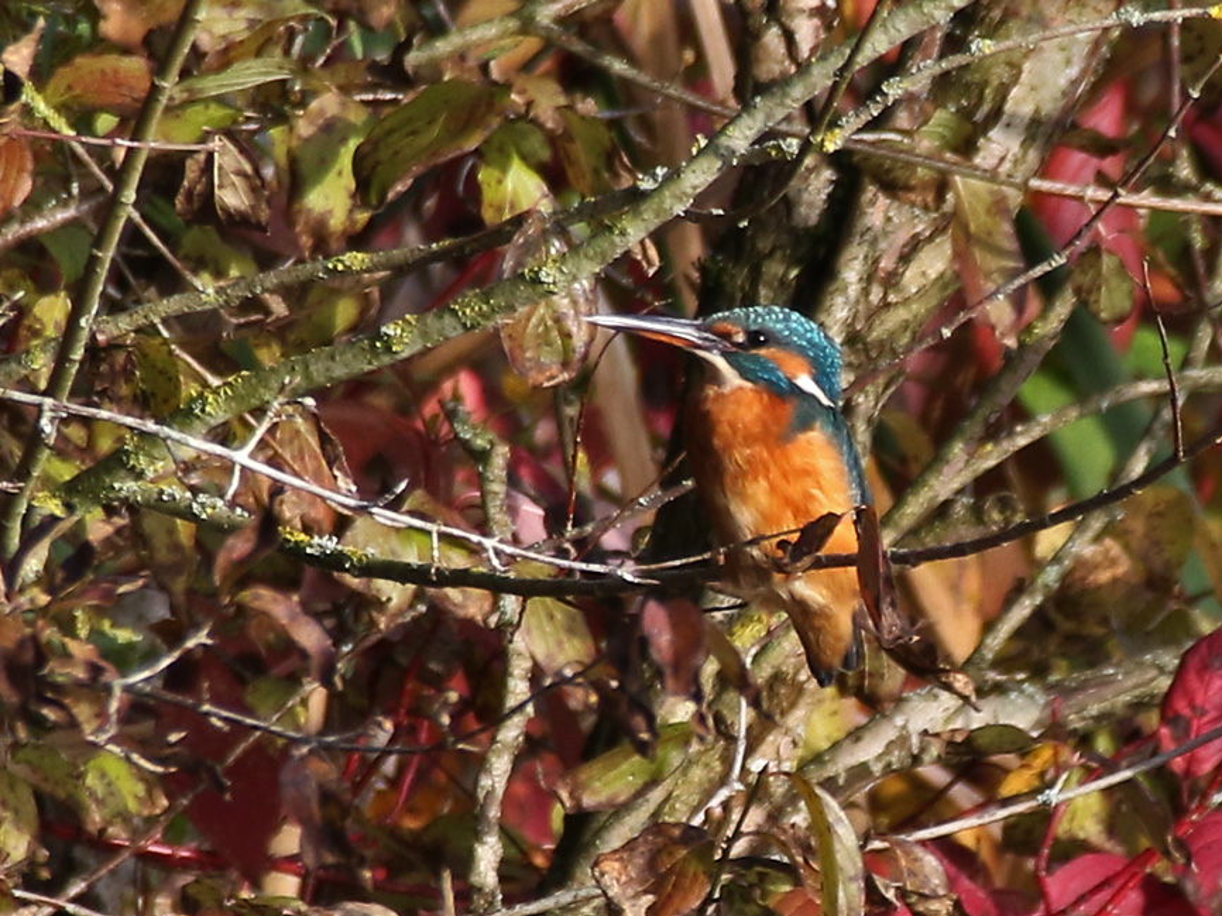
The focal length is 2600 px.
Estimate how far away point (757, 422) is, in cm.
84.8
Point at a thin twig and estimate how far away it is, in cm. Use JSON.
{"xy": [1061, 793], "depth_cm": 82.7}
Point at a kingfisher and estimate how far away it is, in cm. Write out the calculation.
Location: (771, 462)
Endpoints: (726, 312), (833, 679)
Span in pixels = √((833 − 726)² + (679 − 312)²) = 382 px
Real span ≈ 12.4 cm
Distance = focal length × real span / span in pixels = 2600 × 12.4 / 382 = 84.4 cm
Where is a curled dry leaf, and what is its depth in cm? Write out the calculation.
Location: (548, 319)
Endpoints: (538, 213), (552, 384)
Span in pixels = √((552 − 538)² + (384 − 213)²) = 172 px
Real span ≈ 4.7 cm
Distance = focal length × real span / span in pixels = 2600 × 4.7 / 172 = 71.0 cm
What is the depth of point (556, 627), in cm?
76.2
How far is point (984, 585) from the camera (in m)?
1.055
